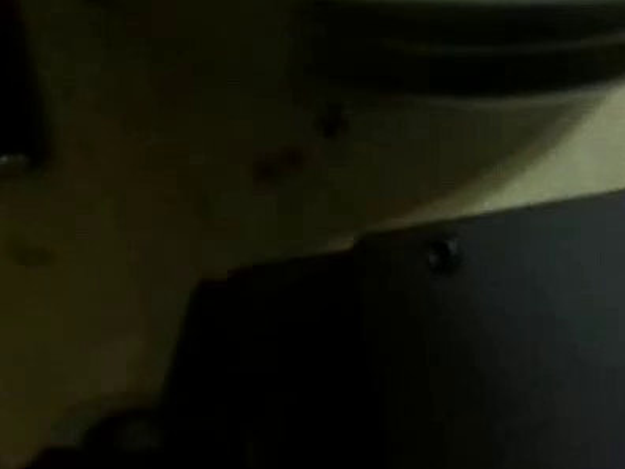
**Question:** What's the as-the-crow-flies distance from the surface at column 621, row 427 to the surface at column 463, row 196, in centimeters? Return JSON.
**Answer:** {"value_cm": 7.7}

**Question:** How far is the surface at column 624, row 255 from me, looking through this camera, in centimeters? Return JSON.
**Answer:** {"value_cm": 16.8}

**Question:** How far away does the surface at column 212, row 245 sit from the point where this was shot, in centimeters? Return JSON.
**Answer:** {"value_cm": 22.8}

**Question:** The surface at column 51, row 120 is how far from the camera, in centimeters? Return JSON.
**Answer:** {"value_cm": 23.5}

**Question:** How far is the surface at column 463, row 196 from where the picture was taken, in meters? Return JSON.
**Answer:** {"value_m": 0.231}

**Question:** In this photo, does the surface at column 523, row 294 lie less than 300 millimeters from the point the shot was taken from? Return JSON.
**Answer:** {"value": true}

